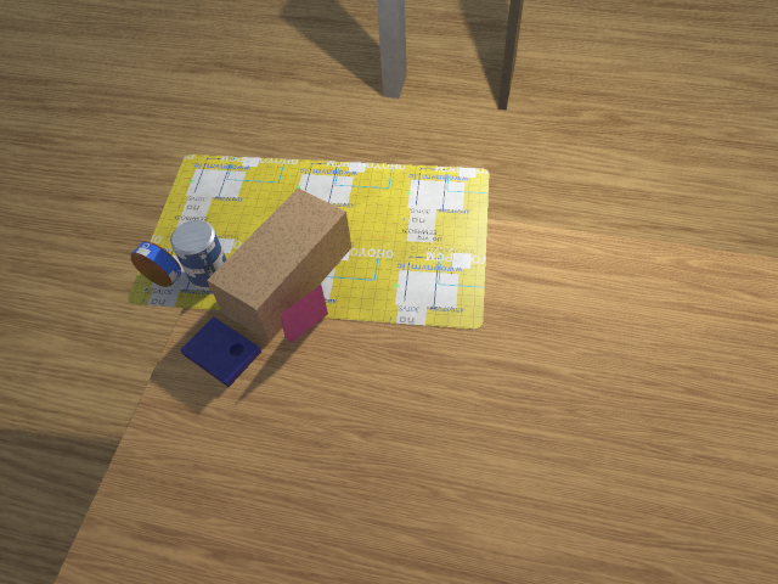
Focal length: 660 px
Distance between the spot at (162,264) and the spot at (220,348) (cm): 17.8
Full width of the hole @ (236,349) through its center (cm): 2.3
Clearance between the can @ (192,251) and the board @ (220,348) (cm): 6.5
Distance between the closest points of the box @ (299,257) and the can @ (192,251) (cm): 4.0
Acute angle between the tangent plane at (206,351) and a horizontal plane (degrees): 0
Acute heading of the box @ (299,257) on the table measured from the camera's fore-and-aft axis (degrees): 38
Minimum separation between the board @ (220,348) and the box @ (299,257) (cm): 1.7
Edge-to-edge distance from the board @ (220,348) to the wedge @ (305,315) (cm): 4.5
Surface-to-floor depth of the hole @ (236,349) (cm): 1.2
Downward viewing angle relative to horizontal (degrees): 56
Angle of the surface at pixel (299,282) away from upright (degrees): 0
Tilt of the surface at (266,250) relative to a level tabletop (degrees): 0
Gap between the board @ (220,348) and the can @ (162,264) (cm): 10.0
